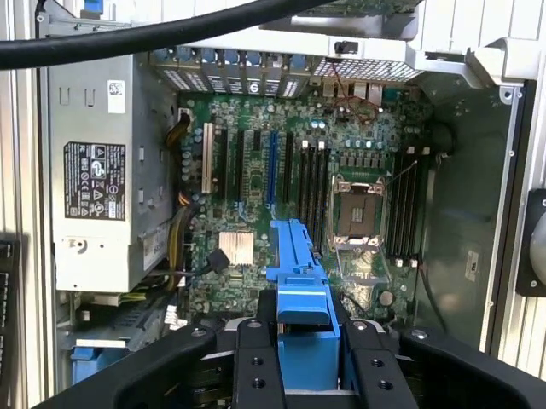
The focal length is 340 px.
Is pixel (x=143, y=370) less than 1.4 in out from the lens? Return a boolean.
false
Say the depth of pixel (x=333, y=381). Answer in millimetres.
110
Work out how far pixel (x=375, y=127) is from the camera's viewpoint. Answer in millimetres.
436
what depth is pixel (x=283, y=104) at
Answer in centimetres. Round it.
43
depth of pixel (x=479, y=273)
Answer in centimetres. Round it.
33
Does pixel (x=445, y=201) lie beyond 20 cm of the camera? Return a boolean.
true
